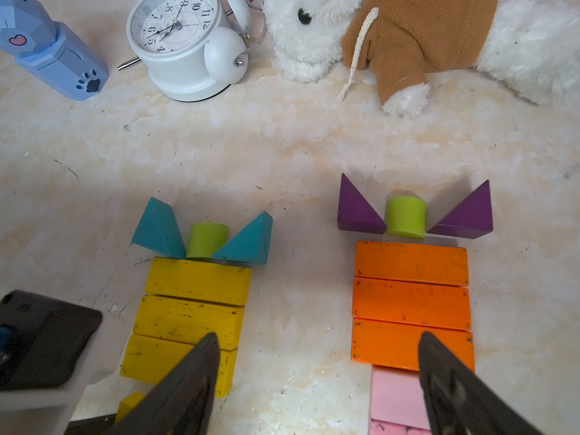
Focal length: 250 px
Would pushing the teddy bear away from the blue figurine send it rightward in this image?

yes

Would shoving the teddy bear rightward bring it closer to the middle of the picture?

no

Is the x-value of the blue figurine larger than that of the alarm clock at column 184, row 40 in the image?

no

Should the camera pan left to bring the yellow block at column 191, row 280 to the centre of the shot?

yes

